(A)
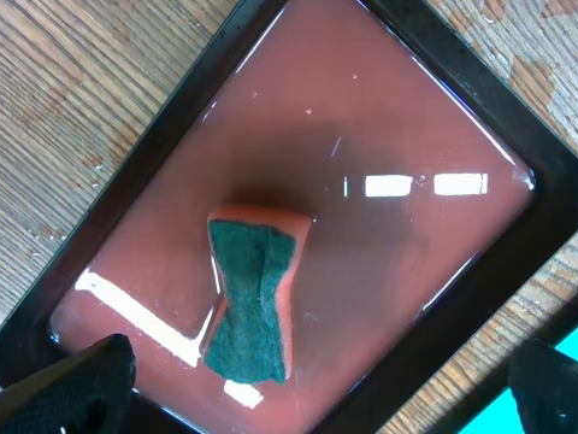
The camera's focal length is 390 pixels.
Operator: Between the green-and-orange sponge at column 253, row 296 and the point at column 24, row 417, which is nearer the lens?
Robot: The point at column 24, row 417
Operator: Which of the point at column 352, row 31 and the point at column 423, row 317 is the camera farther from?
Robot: The point at column 423, row 317
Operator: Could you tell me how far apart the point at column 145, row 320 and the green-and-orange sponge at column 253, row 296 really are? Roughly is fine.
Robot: Around 8 cm
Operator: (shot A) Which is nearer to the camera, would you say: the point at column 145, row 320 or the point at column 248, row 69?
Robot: The point at column 248, row 69
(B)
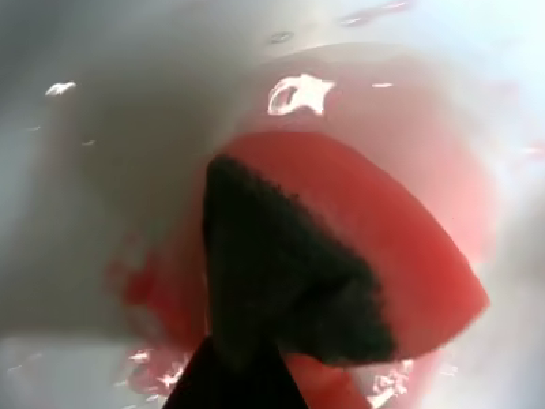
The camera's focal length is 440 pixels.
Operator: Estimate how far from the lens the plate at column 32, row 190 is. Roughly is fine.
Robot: Around 9 cm
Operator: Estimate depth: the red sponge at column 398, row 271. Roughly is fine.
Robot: Around 11 cm
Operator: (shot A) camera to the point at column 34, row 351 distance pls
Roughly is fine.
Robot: Around 23 cm
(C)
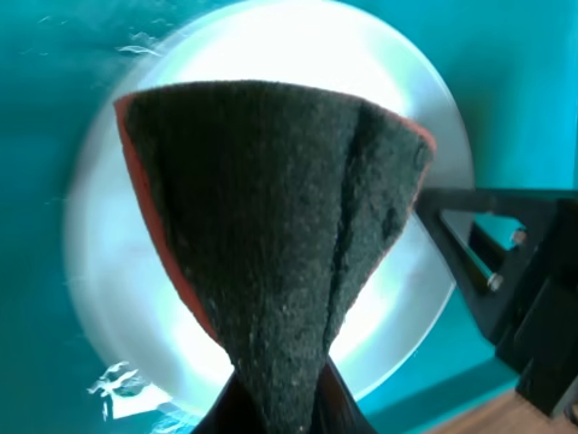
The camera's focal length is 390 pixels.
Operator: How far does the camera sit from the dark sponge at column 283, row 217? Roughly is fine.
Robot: Around 7 cm
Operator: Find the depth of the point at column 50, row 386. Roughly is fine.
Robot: Around 16 cm
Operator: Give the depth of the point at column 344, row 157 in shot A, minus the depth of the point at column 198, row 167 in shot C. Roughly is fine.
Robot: 15 cm
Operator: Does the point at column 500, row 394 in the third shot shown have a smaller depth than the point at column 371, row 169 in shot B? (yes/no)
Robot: No
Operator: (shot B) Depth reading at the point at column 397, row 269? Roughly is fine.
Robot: Around 11 cm
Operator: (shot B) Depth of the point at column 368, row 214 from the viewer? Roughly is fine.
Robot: Around 10 cm
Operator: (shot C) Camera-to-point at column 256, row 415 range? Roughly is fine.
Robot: Around 6 cm
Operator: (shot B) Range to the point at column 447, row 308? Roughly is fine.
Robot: Around 12 cm
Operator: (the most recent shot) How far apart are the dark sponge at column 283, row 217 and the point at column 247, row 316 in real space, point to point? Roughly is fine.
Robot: Around 2 cm
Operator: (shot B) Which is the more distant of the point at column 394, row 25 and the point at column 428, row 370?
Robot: The point at column 428, row 370
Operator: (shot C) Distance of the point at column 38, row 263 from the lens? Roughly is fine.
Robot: Around 15 cm
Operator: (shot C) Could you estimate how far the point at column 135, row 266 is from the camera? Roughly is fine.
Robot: Around 16 cm
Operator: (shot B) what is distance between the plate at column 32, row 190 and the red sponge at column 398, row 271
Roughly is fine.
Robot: Around 9 cm
